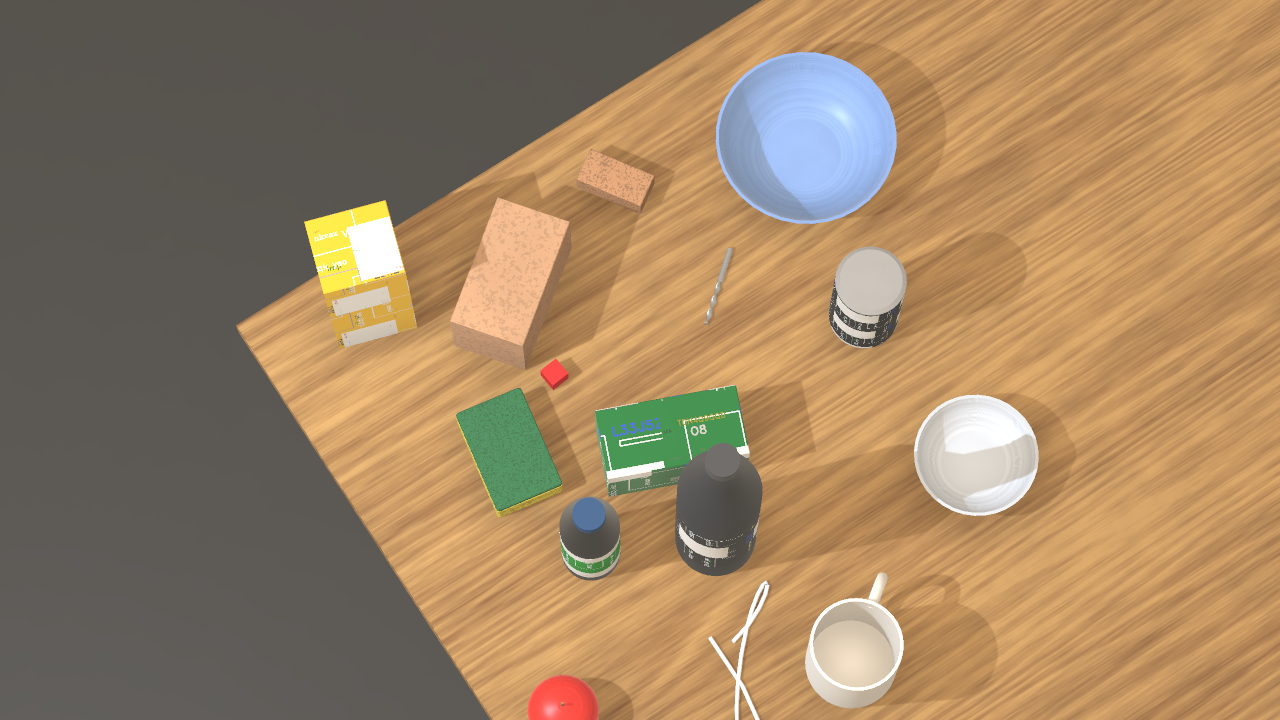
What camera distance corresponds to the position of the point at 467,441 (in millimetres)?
3415

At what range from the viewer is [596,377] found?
3463 mm

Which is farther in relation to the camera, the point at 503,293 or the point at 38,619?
the point at 38,619

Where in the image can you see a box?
(511,283)

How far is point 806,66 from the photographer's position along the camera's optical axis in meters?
3.506

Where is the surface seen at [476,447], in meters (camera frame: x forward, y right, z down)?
(3.413, -0.153, 0.082)

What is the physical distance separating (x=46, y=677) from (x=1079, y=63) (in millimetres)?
1517

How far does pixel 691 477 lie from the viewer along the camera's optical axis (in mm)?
3218

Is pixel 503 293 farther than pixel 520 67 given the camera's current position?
No

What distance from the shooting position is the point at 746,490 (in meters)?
3.210

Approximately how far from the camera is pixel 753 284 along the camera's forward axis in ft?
11.443

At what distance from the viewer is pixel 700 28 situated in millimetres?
4533

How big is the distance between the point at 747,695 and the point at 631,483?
0.223m

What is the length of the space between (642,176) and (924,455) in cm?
37.9

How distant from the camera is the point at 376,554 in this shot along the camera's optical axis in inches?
171.54

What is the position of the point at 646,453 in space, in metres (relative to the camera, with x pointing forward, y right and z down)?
(3.369, 0.006, 0.086)

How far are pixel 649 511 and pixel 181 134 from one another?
1281mm
